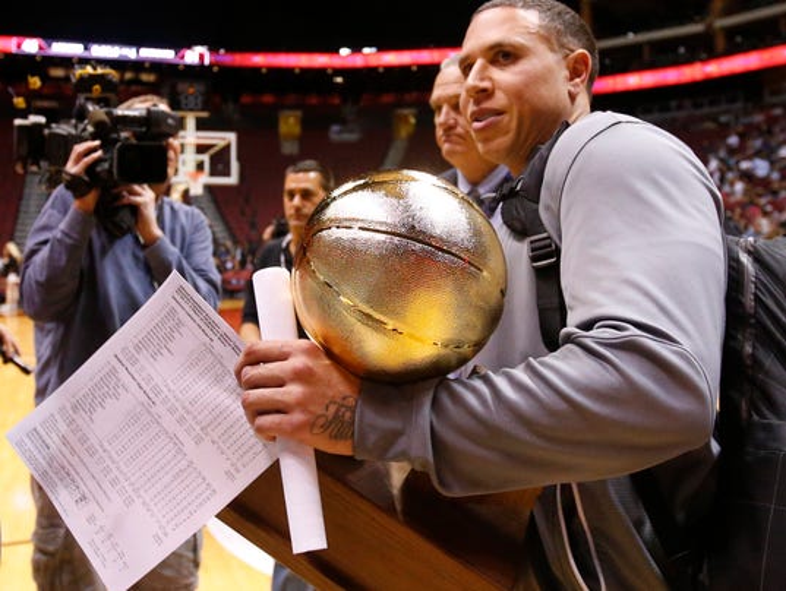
Input: For the black backpack strap near (539, 239) and the point at (407, 331), how much farther from the camera is the first? Answer in a sentence.
Output: The difference in camera distance, the black backpack strap near (539, 239) minus the point at (407, 331), is 19.6 cm.
Input: How far is the point at (614, 180) from the gold basketball trophy near (398, 277)? Answer in a sentence.
Output: Measured point to point, the point at (614, 180) and the gold basketball trophy near (398, 277) are 26.2 cm apart.
Input: From this vantage point, how far off is the gold basketball trophy? Answer in a sentence.
Output: By my estimate, the gold basketball trophy is 116.4 cm from the camera.
